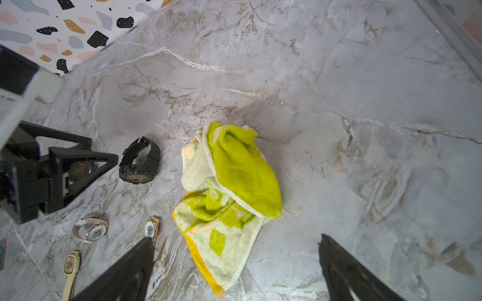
1. Hand placement for shoving the black watch toward the gripper: right or left side of it, from the camera's view?
(A) left
(B) right
(A)
2. Is the black watch inside a full-height crop that spans from the image's left edge to the gripper?
(A) yes
(B) no
(A)
